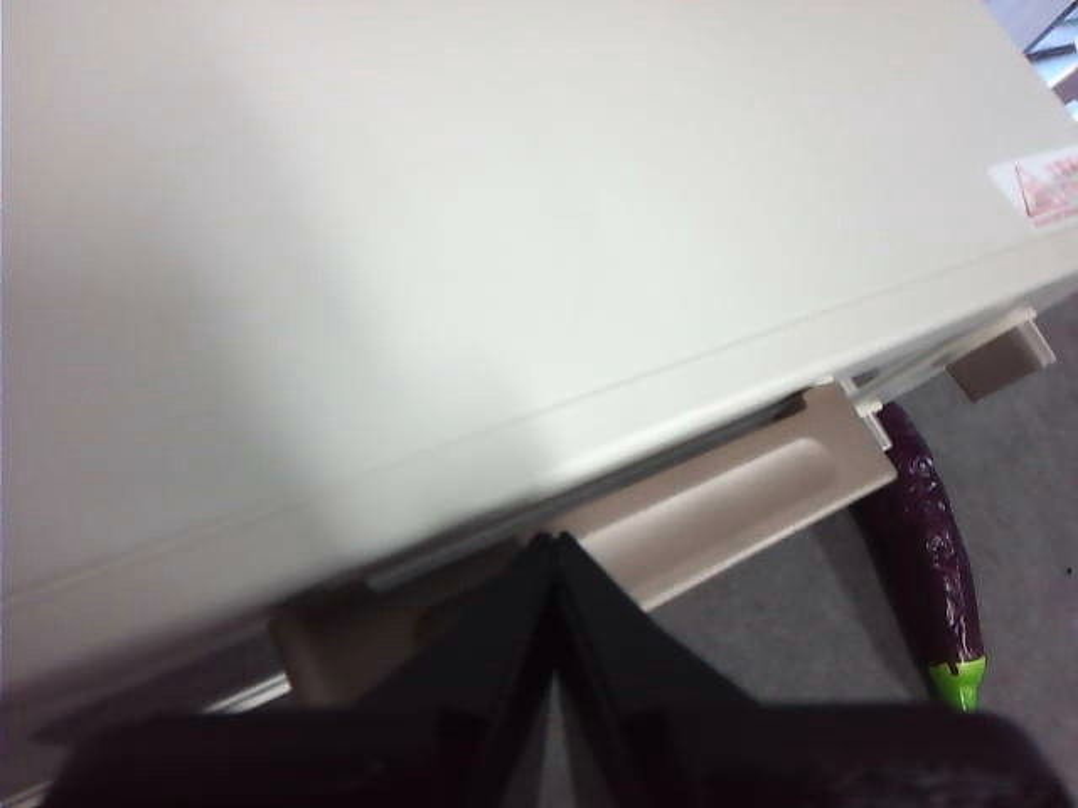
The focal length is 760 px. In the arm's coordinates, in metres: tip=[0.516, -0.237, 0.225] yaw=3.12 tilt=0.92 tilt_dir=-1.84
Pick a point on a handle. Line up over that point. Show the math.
Handle: at (723, 504)
Where the gripper would land: (557, 588)
Error right in the image ~ 0.038 m
Error up in the image ~ 0.024 m
Image right, in the arm's axes = (cos(yaw), sin(yaw)) = (cos(3.12), sin(3.12)) = (-1.000, 0.022)
Image up, in the arm's axes = (-sin(yaw), cos(yaw)) = (-0.022, -1.000)
Move = error right * image right + error up * image up = 0.038 * (-1.000, 0.022) + 0.024 * (-0.022, -1.000) = (-0.039, -0.023) m
Target = tip + move = (0.516, -0.237) + (-0.039, -0.023) = (0.477, -0.260) m
Distance to move = sqrt((-0.039)**2 + (-0.023)**2) = 0.045 m
Lined up before moving (within 0.02 m)? 0.045 >= 0.02, so no
